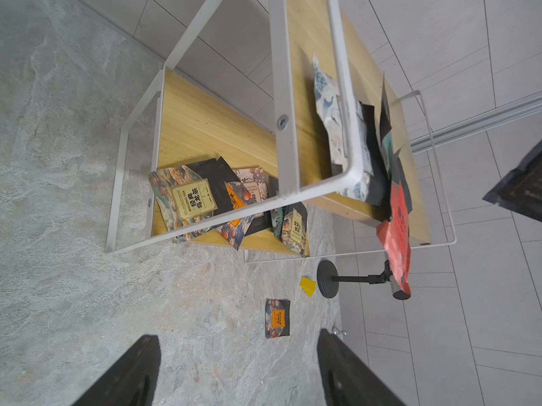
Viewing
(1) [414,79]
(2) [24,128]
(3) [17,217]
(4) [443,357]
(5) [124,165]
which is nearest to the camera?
(3) [17,217]

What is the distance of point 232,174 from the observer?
298 millimetres

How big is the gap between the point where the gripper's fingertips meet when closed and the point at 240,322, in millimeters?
411

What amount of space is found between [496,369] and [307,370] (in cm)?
43.7

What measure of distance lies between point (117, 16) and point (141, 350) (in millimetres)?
541

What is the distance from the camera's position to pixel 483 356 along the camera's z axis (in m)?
0.61

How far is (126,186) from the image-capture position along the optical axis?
343 millimetres

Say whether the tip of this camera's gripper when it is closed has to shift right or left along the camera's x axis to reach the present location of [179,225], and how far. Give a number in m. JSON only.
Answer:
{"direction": "left", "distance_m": 0.087}

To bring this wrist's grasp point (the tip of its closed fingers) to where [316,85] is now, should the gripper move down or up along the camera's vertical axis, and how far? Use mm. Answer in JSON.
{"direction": "up", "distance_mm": 116}

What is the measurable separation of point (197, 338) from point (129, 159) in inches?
12.39

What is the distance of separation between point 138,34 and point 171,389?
0.60m

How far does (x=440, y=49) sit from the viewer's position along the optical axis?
1.732 ft

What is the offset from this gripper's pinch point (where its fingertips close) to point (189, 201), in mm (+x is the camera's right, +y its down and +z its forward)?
(-79, -56, 150)

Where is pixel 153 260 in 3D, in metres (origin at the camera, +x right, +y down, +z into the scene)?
(-0.196, 0.090, 0.352)

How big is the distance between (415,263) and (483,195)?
0.24 meters

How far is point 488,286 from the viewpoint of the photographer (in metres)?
0.64

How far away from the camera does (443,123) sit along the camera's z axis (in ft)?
2.35

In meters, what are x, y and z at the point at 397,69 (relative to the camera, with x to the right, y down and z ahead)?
(0.275, -0.278, 0.566)

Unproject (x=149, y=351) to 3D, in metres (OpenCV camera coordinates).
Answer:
(-0.045, 0.051, 0.075)

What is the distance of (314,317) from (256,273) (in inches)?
10.30

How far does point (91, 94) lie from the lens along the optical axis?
333 mm

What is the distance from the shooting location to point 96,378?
26.1cm

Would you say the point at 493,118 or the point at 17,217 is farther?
the point at 493,118

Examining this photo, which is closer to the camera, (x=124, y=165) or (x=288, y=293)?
(x=124, y=165)

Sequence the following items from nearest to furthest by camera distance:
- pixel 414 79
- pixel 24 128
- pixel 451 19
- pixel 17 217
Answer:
pixel 17 217, pixel 24 128, pixel 451 19, pixel 414 79

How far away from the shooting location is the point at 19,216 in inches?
9.38

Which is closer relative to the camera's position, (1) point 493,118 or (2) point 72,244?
(2) point 72,244
